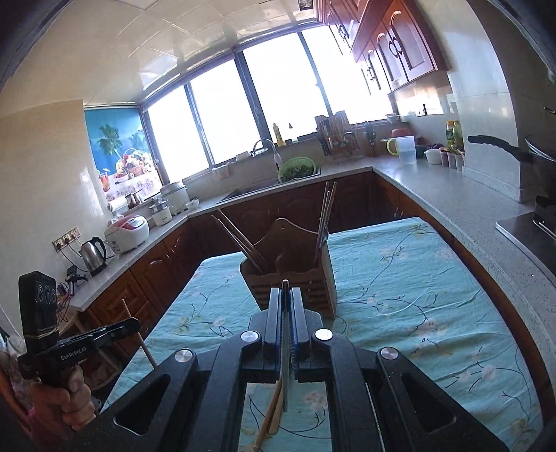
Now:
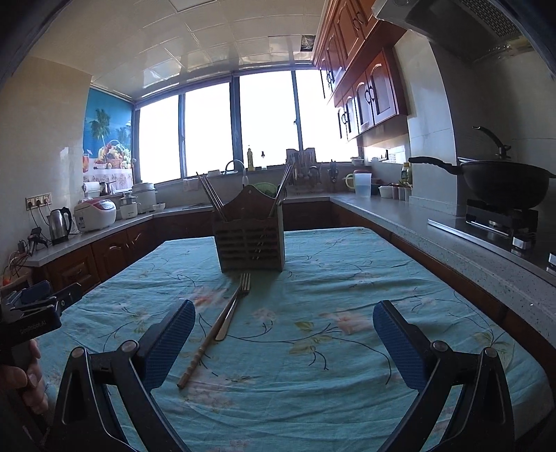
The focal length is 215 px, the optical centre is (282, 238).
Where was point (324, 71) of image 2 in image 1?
[334, 26]
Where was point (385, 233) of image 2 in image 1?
[446, 233]
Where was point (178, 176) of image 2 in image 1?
[206, 165]
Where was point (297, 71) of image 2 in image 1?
[304, 32]
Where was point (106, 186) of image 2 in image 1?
[133, 197]
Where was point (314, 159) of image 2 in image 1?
[347, 123]
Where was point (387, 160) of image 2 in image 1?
[427, 115]
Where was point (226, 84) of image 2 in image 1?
[231, 62]
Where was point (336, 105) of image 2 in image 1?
[357, 60]
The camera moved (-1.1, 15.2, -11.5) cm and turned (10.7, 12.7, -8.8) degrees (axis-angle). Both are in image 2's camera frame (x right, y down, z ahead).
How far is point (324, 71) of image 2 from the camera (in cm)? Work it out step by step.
Same point in image 1: (334, 26)
Lens distortion: too large to triangulate
Estimated depth ≈ 156.1 cm
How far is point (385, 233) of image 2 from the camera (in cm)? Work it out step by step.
Same point in image 1: (446, 233)
Lens distortion: too large to triangulate
Estimated depth ≈ 64.4 cm
